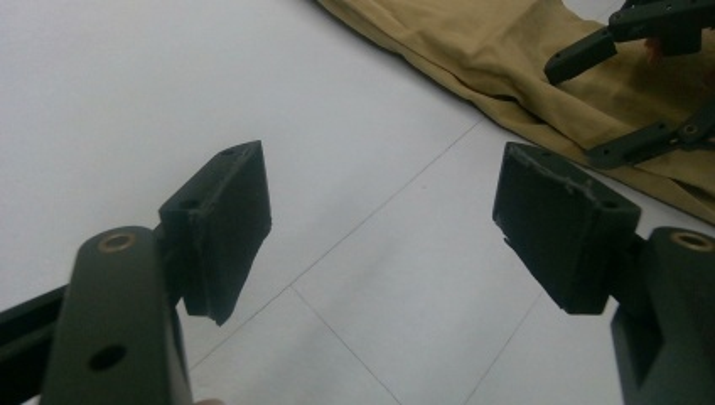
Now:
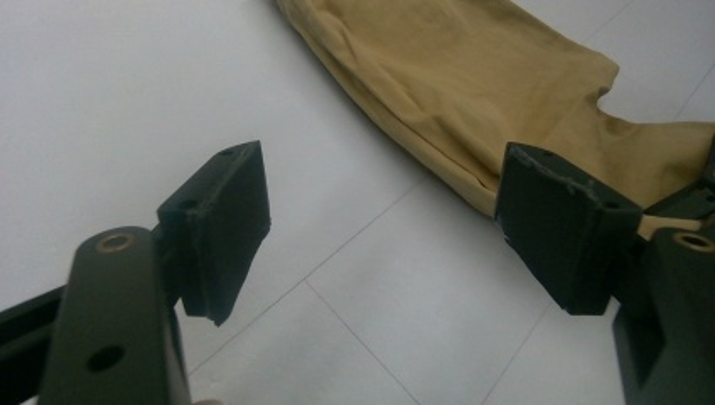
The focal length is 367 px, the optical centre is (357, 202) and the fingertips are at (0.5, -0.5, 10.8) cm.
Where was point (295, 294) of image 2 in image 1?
[282, 299]
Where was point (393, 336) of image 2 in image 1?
[378, 339]
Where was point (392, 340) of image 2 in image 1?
[377, 342]
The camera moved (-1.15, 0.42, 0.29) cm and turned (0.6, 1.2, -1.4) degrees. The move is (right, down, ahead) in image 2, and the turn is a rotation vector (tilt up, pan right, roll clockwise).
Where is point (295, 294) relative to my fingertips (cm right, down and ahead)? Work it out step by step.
Match in image 1: (282, 299)
Lens distortion: small
Without the rotation = (282, 299) rotated by (-0.6, -1.2, 1.4) degrees = (271, 302)
Disparity in x = 271 - 295 = -24 px
Pixels from centre = 271 - 357 = -86 px
Depth = (focal length * move right - pixels from centre * move ahead) / disparity = (367 * (-1.15) - (-86) * 0.29) / (-24) = (-422.05 - (-24.94)) / (-24) = -397.11 / (-24) = 16.5 cm
Right of the camera = (x - centre x) * depth / focal length = (295 - 357) * 16.5 / 367 = -2.8 cm
Down from the camera = (y - centre y) * depth / focal length = (294 - 202) * 16.5 / 367 = 4.1 cm
From the fingertips = (right, down, depth) - fingertips = (-2.8, 4.1, 16.5) - (0.5, -0.5, 10.8) = (-3.3, 4.6, 5.7) cm
If I closed now, would that point be between the fingertips? no
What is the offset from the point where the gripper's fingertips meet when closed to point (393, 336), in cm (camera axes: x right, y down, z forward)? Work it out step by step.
Match in image 1: (378, 339)
Lens distortion: small
Without the rotation = (378, 339) rotated by (-0.6, -1.2, 1.4) degrees = (367, 344)
Disparity in x = 367 - 393 = -26 px
Pixels from centre = 367 - 357 = 10 px
Depth = (focal length * move right - pixels from centre * move ahead) / disparity = (367 * (-1.15) - 10 * 0.29) / (-26) = (-422.05 - 2.9) / (-26) = -424.95 / (-26) = 16.3 cm
Right of the camera = (x - centre x) * depth / focal length = (393 - 357) * 16.3 / 367 = 1.6 cm
Down from the camera = (y - centre y) * depth / focal length = (336 - 202) * 16.3 / 367 = 6.0 cm
From the fingertips = (right, down, depth) - fingertips = (1.6, 6.0, 16.3) - (0.5, -0.5, 10.8) = (1.1, 6.5, 5.5) cm
If I closed now, would that point be between the fingertips? no
